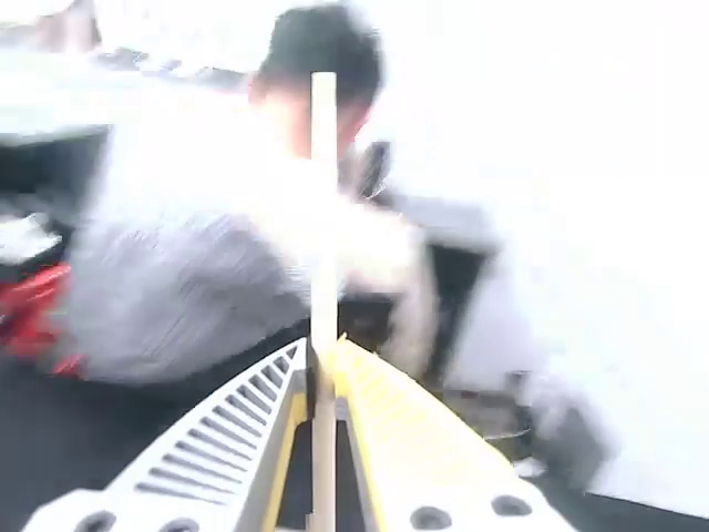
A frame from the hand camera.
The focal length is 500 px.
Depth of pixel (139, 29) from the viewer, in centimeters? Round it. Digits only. 186
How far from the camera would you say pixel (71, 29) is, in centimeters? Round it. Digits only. 180
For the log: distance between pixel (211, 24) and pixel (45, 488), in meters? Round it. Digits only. 1.74
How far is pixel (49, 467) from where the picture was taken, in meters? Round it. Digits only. 0.45
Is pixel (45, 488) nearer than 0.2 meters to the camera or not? No.
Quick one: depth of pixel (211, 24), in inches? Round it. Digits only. 72
